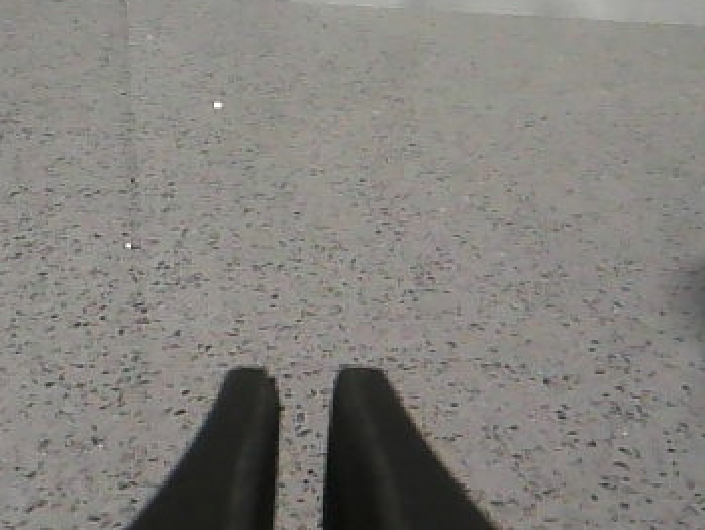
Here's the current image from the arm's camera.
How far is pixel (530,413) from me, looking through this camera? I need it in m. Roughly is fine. 0.27
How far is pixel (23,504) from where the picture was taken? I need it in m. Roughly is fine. 0.23
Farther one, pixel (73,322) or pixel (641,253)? pixel (641,253)
